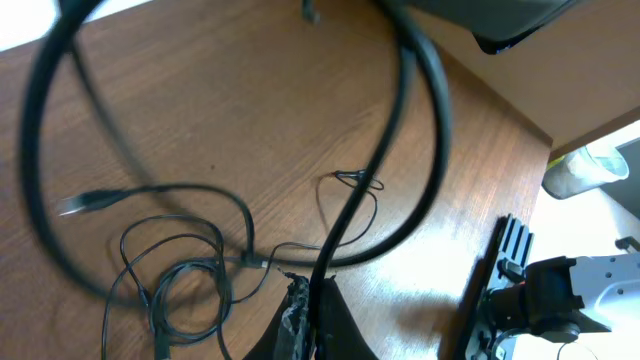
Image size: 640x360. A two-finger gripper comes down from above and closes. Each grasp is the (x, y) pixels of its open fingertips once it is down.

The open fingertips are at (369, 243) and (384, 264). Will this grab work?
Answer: No

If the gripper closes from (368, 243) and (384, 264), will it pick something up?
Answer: No

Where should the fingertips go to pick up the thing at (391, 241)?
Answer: [[383, 232], [398, 253]]

